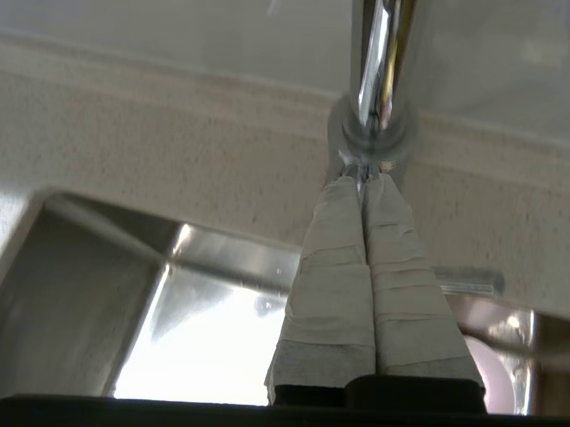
Operator: Checking: how far is the lever from my camera right now?
Robot: Roughly 10.2 inches.
Operator: What is the distance between the camera and the spot at pixel x=102, y=46?
Robot: Roughly 12.2 inches.
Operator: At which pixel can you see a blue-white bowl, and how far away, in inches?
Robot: No blue-white bowl visible.
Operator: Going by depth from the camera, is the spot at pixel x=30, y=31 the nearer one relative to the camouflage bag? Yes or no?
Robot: Camouflage bag not found.
Operator: How far are the spot at pixel x=211, y=94 and the spot at pixel x=19, y=241 from each other?
Robot: Roughly 7.7 inches.
